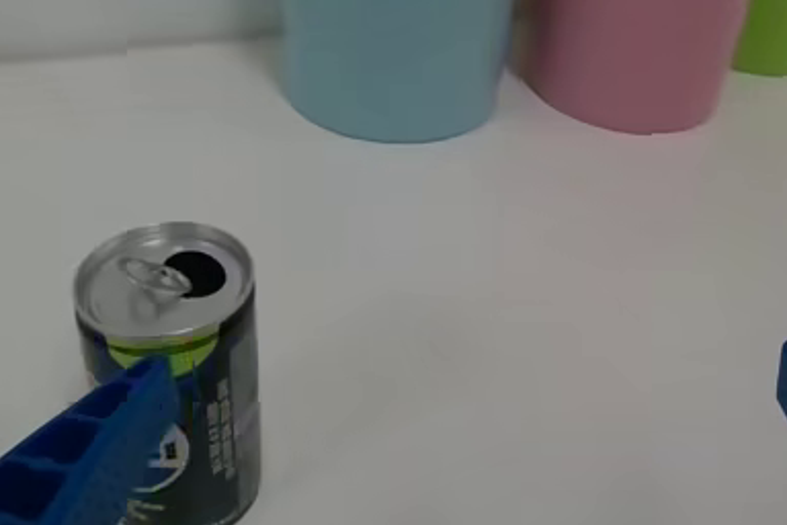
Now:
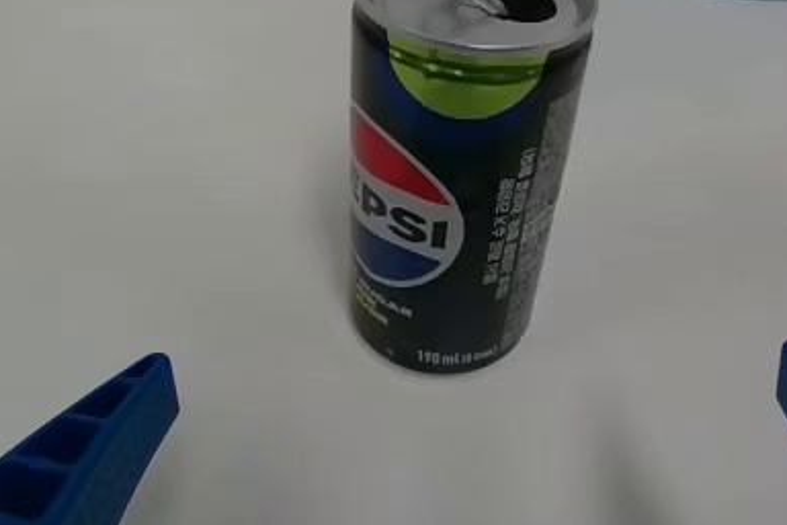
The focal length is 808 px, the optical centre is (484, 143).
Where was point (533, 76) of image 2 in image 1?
[213, 340]
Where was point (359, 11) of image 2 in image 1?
[81, 318]
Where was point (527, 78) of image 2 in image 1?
[209, 342]
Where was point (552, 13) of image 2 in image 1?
[222, 281]
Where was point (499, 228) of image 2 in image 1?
[214, 435]
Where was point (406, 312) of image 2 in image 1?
[159, 507]
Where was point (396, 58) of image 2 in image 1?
[113, 350]
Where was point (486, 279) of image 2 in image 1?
[215, 470]
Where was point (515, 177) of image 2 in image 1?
[217, 400]
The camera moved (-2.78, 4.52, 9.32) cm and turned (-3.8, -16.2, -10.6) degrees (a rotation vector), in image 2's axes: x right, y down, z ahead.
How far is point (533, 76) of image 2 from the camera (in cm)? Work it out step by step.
Same point in image 1: (213, 340)
Lens distortion: small
Corrected for the turn = (213, 340) rotated by (3.8, 16.2, 10.6) degrees = (427, 246)
Parallax in y = 246 - 76 = 170 px
Pixels from centre = 246 - 143 = 103 px
Depth = (focal length × move down - pixels from centre × move ahead) / parallax = (808 × 4.52 - 103 × 9.32) / 170 = (3652.16 - 959.96) / 170 = 2692.2 / 170 = 15.8 cm
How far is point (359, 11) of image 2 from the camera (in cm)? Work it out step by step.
Same point in image 1: (81, 318)
Lens distortion: small
Corrected for the turn = (81, 318) rotated by (3.8, 16.2, 10.6) degrees = (321, 200)
Parallax in y = 200 - 11 = 189 px
Pixels from centre = 200 - 143 = 57 px
Depth = (focal length × move down - pixels from centre × move ahead) / parallax = (808 × 4.52 - 57 × 9.32) / 189 = (3652.16 - 531.24) / 189 = 3120.92 / 189 = 16.5 cm
